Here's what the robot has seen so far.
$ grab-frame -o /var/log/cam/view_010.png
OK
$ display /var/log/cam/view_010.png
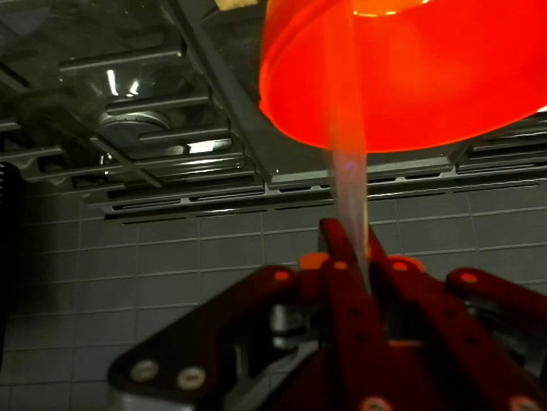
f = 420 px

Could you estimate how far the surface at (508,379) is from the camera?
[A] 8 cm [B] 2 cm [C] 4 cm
[A]
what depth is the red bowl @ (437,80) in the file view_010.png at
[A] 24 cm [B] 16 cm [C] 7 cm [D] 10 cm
[A]
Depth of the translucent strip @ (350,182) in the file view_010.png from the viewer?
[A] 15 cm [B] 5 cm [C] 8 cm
[A]
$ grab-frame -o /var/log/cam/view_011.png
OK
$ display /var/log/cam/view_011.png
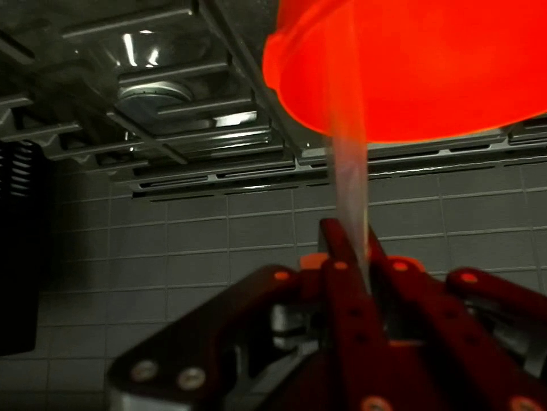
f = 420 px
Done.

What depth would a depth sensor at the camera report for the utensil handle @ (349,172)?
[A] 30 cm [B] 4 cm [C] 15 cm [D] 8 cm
[C]
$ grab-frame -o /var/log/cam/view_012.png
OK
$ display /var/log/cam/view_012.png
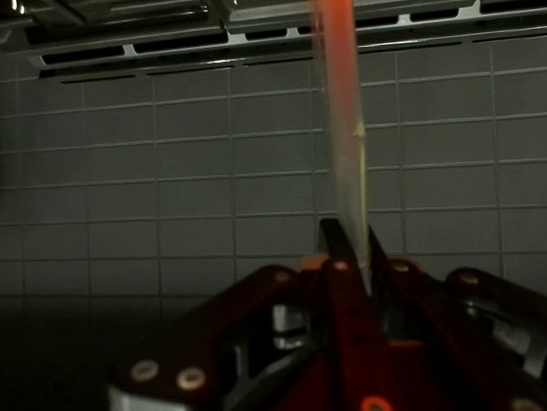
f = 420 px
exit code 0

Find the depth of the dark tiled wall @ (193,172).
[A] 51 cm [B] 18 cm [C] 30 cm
[A]
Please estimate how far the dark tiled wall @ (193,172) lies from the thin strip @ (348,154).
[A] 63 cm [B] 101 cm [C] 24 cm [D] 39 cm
[D]
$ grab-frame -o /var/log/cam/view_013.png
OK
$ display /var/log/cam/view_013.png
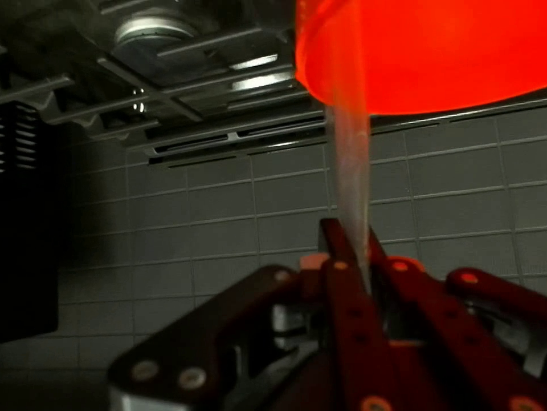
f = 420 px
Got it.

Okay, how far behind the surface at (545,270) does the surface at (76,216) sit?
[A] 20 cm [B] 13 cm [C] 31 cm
[A]
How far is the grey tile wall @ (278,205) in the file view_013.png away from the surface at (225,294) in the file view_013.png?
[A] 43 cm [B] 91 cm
[A]
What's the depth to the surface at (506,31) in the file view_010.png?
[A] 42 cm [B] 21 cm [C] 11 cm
[B]
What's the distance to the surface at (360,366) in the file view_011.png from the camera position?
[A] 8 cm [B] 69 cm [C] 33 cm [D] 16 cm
[A]
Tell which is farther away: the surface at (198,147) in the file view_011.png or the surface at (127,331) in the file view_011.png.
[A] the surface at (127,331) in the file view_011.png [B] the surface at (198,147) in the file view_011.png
[A]
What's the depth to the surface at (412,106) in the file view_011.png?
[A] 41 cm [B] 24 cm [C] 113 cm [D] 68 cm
[B]
